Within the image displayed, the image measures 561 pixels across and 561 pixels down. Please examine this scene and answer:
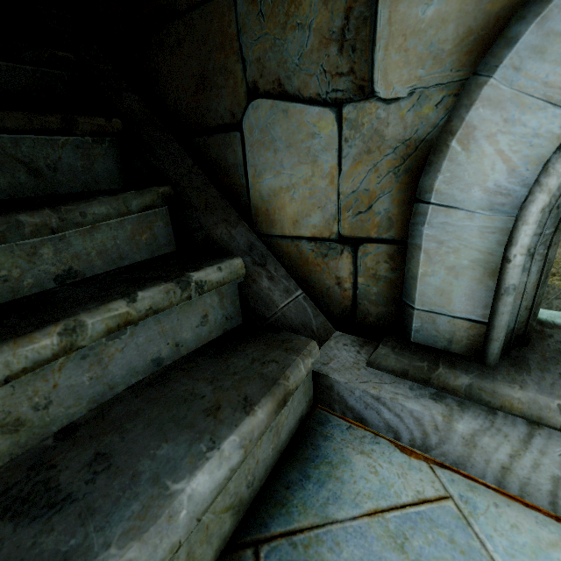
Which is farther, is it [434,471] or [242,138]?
[242,138]

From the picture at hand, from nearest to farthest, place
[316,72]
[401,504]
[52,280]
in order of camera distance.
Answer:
1. [401,504]
2. [52,280]
3. [316,72]

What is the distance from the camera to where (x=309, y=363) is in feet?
3.02

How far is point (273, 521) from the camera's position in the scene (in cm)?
69

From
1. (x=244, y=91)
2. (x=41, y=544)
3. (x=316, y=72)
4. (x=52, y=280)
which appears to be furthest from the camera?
(x=244, y=91)

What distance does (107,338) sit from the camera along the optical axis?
74 centimetres

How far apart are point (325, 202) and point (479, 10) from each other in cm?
63

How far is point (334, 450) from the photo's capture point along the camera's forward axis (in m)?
0.86

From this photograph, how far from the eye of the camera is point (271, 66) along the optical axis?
104 cm

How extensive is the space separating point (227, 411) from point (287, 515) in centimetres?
30

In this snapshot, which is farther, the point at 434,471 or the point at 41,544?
the point at 434,471

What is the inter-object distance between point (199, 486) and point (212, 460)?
1.9 inches

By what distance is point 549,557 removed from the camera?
597 millimetres

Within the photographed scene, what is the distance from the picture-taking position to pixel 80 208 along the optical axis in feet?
2.95

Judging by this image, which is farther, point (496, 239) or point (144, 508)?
point (496, 239)

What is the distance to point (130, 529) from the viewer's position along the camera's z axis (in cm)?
47

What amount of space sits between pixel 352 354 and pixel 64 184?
1285 mm

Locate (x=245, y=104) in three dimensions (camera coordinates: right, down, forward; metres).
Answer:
(-0.14, -0.73, 1.16)

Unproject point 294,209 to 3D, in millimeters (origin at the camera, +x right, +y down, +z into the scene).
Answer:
(58, -301, 1197)

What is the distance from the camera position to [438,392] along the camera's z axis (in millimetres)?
848

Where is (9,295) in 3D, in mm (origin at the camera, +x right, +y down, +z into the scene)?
(-773, 44, 799)

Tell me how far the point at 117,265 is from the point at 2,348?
499mm

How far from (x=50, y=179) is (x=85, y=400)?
2.77 ft
